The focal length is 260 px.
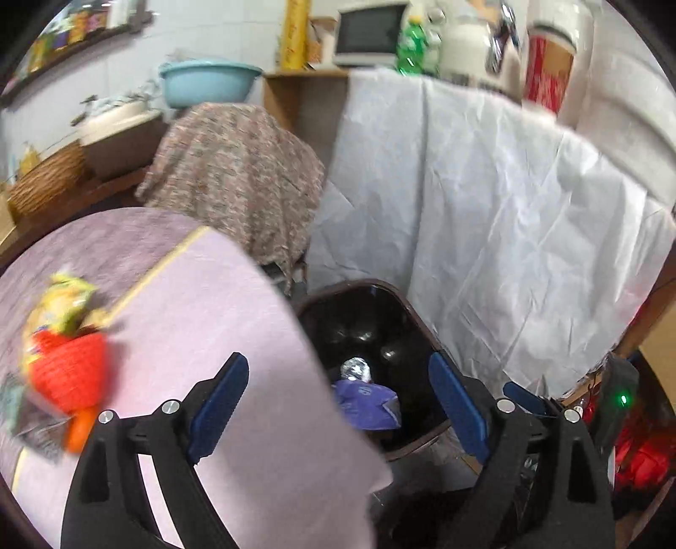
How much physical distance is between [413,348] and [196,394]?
0.40m

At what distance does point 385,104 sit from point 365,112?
5.6cm

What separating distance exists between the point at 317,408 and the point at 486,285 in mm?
328

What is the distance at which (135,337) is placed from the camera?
0.17 m

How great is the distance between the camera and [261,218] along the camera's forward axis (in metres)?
0.79

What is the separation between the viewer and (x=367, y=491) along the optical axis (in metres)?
0.13

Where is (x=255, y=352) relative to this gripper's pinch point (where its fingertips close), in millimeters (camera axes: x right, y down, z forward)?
(-63, 19, 55)

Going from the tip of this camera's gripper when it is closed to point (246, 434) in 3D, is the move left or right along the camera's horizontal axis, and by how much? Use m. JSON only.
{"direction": "left", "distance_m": 0.060}

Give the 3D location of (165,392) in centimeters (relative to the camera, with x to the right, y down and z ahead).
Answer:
(-12.9, 8.2, 14.9)

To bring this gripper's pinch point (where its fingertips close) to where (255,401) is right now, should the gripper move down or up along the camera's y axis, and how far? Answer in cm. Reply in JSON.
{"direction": "down", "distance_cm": 4.7}

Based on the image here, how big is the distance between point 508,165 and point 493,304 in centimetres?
21.6

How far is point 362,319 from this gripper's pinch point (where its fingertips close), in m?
0.39

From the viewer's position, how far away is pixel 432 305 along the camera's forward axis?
48.4 cm

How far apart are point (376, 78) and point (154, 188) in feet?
1.98

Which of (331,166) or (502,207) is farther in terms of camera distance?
(331,166)

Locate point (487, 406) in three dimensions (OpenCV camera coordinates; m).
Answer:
(0.049, 0.041, 0.068)

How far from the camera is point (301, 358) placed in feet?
0.62

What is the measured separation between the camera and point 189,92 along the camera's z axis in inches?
19.03

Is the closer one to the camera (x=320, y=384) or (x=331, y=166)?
(x=320, y=384)

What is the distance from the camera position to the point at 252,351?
0.19 meters

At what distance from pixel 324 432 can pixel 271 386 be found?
0.159ft

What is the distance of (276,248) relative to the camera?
2.943 feet

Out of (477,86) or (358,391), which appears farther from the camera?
(358,391)

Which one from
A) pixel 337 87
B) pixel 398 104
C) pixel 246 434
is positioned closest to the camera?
pixel 246 434

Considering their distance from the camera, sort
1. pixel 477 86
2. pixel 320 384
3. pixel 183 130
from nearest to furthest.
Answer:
pixel 320 384 < pixel 477 86 < pixel 183 130

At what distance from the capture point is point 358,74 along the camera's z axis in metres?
0.46

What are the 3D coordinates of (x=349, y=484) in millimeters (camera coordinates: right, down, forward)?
(6, 126, 126)
